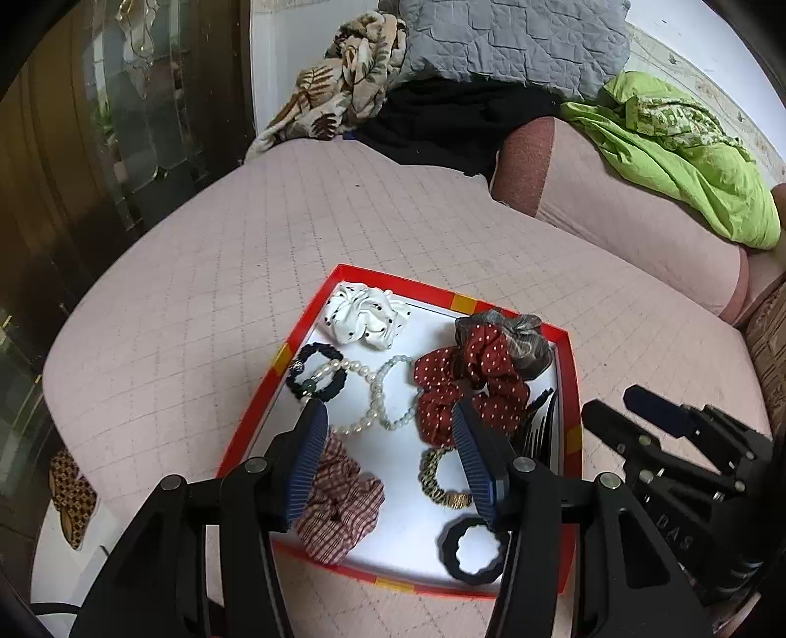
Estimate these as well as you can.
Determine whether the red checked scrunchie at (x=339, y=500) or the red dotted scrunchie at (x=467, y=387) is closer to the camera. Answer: red checked scrunchie
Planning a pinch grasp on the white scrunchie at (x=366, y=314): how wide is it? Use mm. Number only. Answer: 47
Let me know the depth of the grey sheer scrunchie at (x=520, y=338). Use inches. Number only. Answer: 8.7
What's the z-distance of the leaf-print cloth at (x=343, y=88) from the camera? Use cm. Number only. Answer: 55.5
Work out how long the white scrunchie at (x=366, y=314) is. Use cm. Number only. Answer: 8.0
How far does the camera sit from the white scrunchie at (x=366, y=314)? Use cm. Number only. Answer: 24.5
